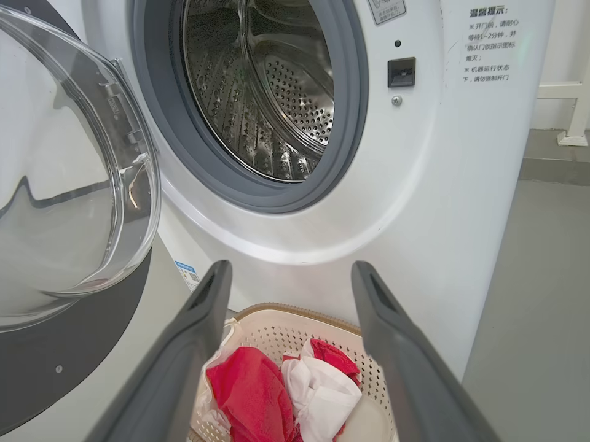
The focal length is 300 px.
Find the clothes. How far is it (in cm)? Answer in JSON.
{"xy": [258, 380], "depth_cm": 42.0}
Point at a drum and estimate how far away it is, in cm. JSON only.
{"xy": [258, 93], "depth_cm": 71.3}
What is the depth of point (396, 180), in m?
0.32
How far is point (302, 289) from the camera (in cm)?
49.5
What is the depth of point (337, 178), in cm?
36.6
